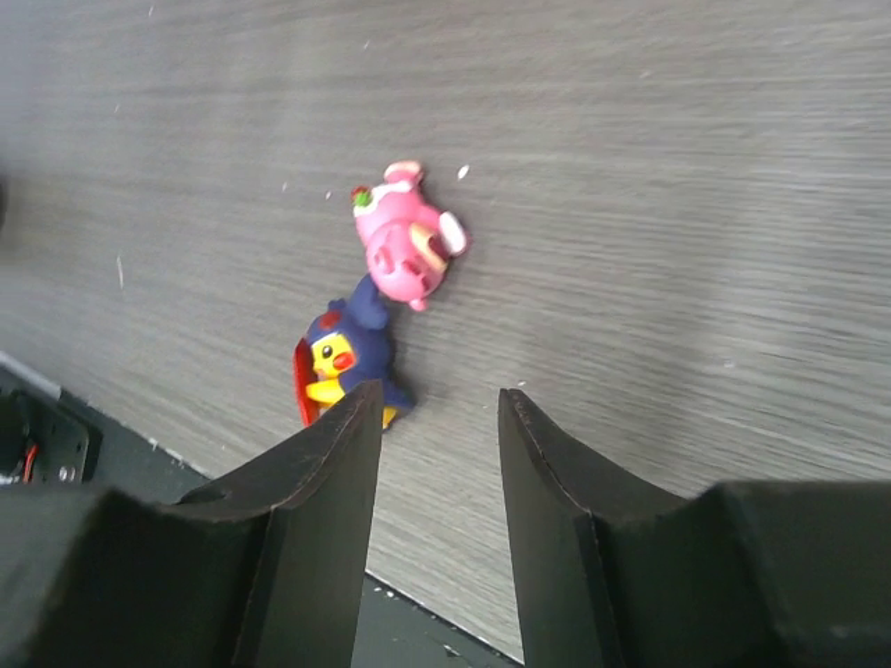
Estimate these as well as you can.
Q: how far r the fingers from the small pink toy at 409,237
Answer in a sentence.
A: I'd put it at 8.7 centimetres.
Q: tool tip to the blue toy at 344,351, distance please
Tell me briefly.
A: About 8.9 centimetres.
